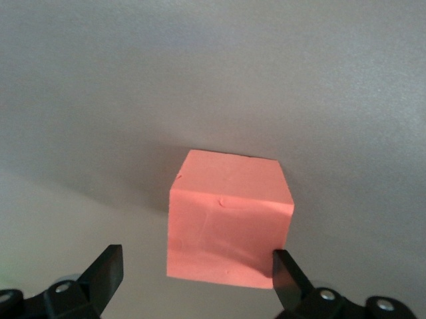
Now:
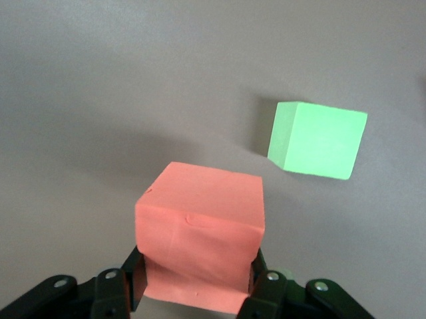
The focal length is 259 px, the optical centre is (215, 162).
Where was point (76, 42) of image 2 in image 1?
out of view
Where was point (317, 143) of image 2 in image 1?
out of view
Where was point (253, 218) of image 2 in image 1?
moved
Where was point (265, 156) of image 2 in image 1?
out of view
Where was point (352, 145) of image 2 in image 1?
out of view
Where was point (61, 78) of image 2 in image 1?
[149, 45]
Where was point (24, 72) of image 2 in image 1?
[97, 42]
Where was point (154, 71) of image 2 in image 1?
[299, 12]
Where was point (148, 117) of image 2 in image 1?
[286, 94]
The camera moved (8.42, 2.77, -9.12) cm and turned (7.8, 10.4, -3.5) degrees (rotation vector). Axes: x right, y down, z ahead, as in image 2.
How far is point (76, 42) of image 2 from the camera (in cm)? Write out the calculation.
Match in image 1: out of view, so can't triangulate
Estimated depth: about 24.3 cm
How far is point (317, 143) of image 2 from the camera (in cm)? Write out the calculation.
Match in image 1: out of view, so can't triangulate
Estimated depth: about 21.1 cm
